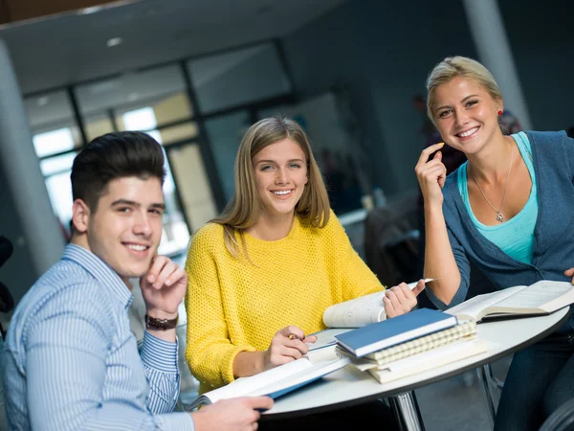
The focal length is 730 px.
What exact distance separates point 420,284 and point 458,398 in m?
1.98

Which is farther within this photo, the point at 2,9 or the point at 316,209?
the point at 2,9

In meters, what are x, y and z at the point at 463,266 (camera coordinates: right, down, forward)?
(0.55, 0.16, 2.26)

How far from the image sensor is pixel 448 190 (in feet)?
7.68

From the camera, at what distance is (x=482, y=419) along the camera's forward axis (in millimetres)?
3385

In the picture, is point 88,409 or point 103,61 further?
point 103,61

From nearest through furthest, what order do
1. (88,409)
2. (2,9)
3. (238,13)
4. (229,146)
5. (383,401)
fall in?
(88,409) → (383,401) → (2,9) → (238,13) → (229,146)

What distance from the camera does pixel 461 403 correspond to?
368 cm

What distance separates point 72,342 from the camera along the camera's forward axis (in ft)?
4.28

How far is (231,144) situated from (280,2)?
3.05 meters

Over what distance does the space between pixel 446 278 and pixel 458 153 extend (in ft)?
4.19

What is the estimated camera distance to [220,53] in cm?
1217

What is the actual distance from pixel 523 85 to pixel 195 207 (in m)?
5.61

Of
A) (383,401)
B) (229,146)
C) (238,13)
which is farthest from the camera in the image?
(229,146)

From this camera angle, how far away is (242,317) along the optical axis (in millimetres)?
2270

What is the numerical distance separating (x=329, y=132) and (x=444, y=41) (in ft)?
7.57

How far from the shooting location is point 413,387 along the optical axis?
1.40m

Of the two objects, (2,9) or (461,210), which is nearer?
(461,210)

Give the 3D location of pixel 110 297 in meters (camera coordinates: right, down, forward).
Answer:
(-0.35, 0.16, 1.46)

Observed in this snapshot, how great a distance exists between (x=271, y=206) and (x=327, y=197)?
0.24 meters

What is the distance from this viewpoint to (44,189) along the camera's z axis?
6.67 m

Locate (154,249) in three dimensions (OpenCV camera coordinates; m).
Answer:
(-0.28, 0.07, 1.56)

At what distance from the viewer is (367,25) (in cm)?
1121
